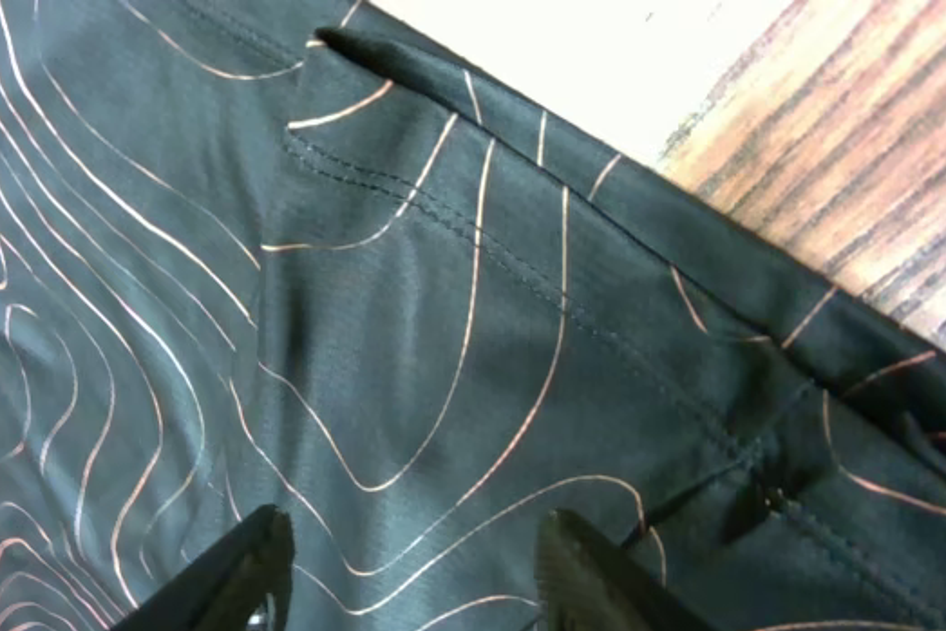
In the plane perpendicular to the gripper's axis, the tool must move to align with the fabric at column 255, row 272 by 4 cm left and 2 cm up.
To be level with the fabric, the gripper must still advance 6 cm.
